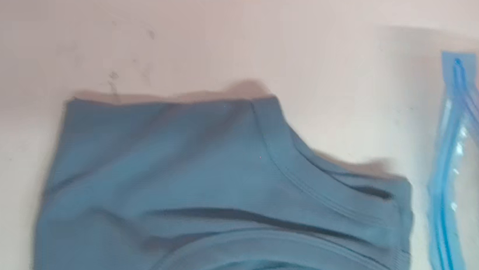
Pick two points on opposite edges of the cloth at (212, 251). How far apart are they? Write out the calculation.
Physical size: about 25.0 cm
Endpoints: (35, 250), (408, 253)
Apparent size = sqrt((408 - 35)^2 + (253 - 250)^2) = 373 px
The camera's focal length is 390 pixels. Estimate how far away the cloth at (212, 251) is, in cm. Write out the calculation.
Distance from the camera = focal length * physical size / apparent size = 390 * 25.0 / 373 = 26.1 cm
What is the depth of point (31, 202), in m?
0.27
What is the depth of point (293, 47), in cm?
32.7
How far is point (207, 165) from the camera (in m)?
0.27
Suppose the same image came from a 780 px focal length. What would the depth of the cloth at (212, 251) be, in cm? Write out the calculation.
Distance from the camera = focal length * physical size / apparent size = 780 * 25.0 / 373 = 52.3 cm
